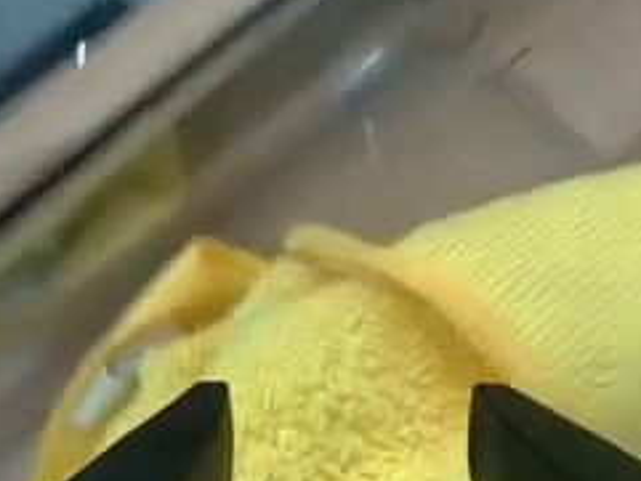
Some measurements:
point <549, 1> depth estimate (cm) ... 22.4
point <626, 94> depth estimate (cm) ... 22.3
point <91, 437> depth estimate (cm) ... 20.2
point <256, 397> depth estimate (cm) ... 15.9
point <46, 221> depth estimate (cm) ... 21.1
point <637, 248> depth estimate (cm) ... 16.2
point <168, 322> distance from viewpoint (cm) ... 19.7
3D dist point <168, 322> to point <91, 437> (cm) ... 3.5
